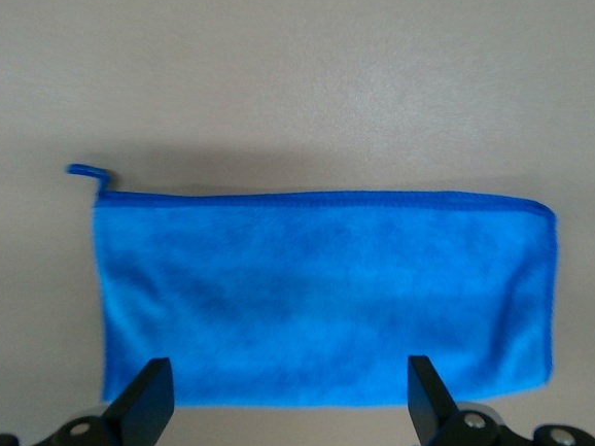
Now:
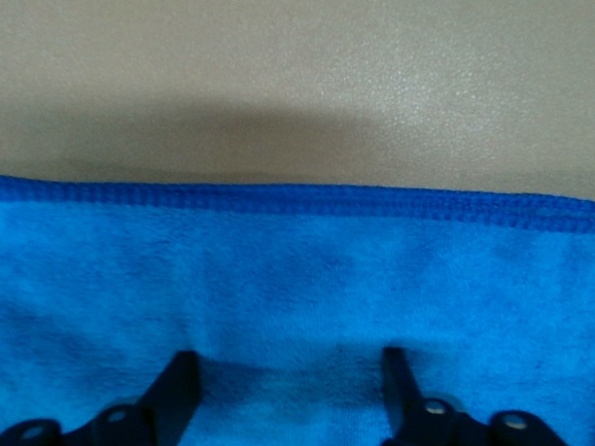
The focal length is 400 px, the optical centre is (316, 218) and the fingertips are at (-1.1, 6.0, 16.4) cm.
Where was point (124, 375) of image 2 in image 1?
[225, 301]
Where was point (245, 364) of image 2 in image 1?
[295, 294]
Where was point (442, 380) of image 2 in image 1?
[405, 297]
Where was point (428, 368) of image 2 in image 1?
[397, 291]
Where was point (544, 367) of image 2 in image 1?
[462, 287]
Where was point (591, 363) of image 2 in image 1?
[488, 283]
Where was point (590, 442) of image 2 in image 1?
[490, 329]
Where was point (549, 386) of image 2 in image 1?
[466, 298]
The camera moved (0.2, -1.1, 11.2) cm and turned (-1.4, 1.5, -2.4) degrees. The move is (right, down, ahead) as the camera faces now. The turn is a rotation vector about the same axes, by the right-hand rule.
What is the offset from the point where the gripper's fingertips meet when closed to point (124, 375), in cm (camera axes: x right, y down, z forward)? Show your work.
Same point in image 1: (225, 301)
Lens distortion: small
Corrected for the turn = (225, 301) rotated by (1.4, -1.5, 2.4) degrees = (211, 287)
Parallax in y = 287 − 375 = -88 px
Pixels from centre = 287 − 218 = 69 px
Depth = (focal length × move down − pixels from centre × move ahead) / parallax = (400 × (-1.1) − 69 × 11.2) / (-88) = (-440 − 772.8) / (-88) = -1212.8 / (-88) = 13.8 cm
Right of the camera = (x − centre x) × depth / focal length = (124 − 316) × 13.8 / 400 = -6.6 cm
Down from the camera = (y − centre y) × depth / focal length = (375 − 218) × 13.8 / 400 = 5.4 cm
Offset = (right, down, depth) − fingertips = (-6.6, 5.4, 13.8) − (-1.1, 6.0, 16.4) = (-5.5, -0.6, -2.6) cm
Would the fingertips close on that exact spot? no
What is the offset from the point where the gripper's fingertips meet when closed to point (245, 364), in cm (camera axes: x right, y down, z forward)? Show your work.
Same point in image 1: (295, 294)
Lens distortion: small
Corrected for the turn = (295, 294) rotated by (1.4, -1.5, 2.4) degrees = (282, 283)
Parallax in y = 283 − 364 = -81 px
Pixels from centre = 283 − 218 = 65 px
Depth = (focal length × move down − pixels from centre × move ahead) / parallax = (400 × (-1.1) − 65 × 11.2) / (-81) = (-440 − 728) / (-81) = -1168 / (-81) = 14.4 cm
Right of the camera = (x − centre x) × depth / focal length = (245 − 316) × 14.4 / 400 = -2.6 cm
Down from the camera = (y − centre y) × depth / focal length = (364 − 218) × 14.4 / 400 = 5.3 cm
Offset = (right, down, depth) − fingertips = (-2.6, 5.3, 14.4) − (-1.1, 6.0, 16.4) = (-1.5, -0.7, -2.0) cm
Would the fingertips close on that exact spot? yes
